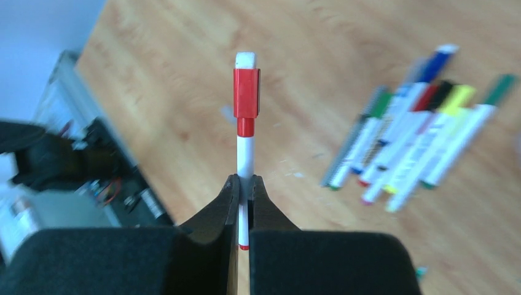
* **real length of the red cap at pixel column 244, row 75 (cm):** 3.3
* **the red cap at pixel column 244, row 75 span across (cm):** 1.2
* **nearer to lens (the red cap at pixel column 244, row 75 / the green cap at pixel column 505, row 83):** red cap
